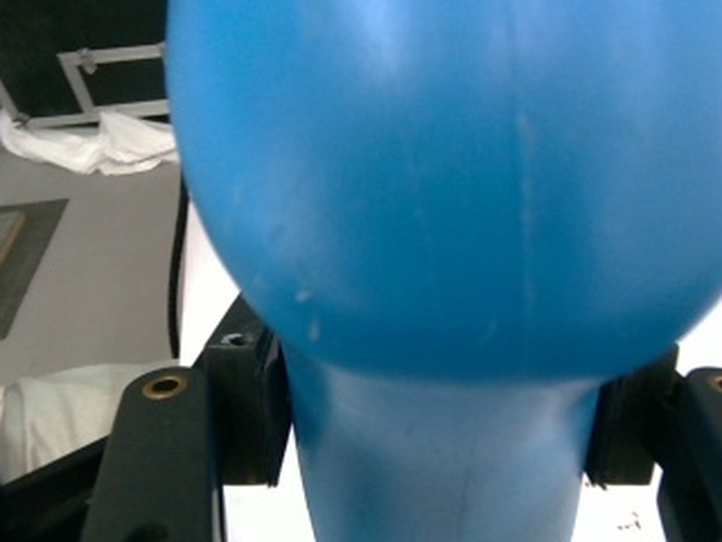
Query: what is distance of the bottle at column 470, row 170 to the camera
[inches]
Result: 1.5in.
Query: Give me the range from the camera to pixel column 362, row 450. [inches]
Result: 2.5in.
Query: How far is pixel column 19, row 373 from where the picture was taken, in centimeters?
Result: 116.1cm.
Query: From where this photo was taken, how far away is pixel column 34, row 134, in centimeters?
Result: 184.3cm.
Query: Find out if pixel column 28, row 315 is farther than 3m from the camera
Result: No.
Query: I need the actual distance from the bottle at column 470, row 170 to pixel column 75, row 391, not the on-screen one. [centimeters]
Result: 52.4cm.
